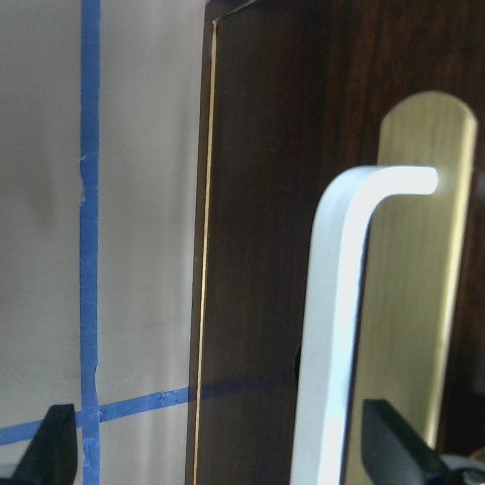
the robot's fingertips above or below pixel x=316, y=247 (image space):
below
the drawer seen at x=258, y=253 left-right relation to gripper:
right
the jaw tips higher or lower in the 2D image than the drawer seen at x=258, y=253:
lower
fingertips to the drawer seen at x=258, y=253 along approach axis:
6.8 centimeters
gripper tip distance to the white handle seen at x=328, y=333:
5.2 centimeters
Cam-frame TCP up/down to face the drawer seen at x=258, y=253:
up
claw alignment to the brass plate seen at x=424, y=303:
5.7 centimeters right, 4.4 centimeters up
